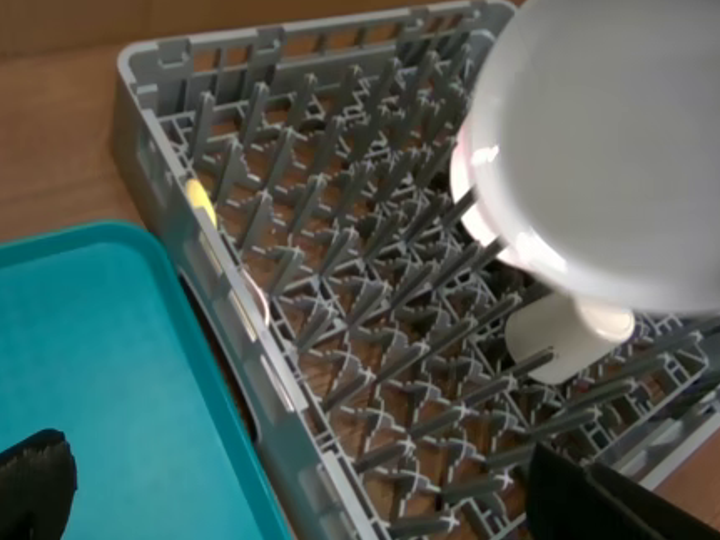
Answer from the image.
Query: How far back from the lens is the spot at [54, 375]? No need to be exact. Tell me briefly.
Result: The spot at [54, 375] sits about 15 inches away.
Query: Between the spot at [304, 487] and the spot at [365, 353], which is further from where the shot was taken? Tell me briefly.
Result: The spot at [365, 353] is further.
Query: From where this photo was taken, how far away is the spot at [493, 361]? No need to be exact. Tell me briefly.
Result: I'd say 21 inches.
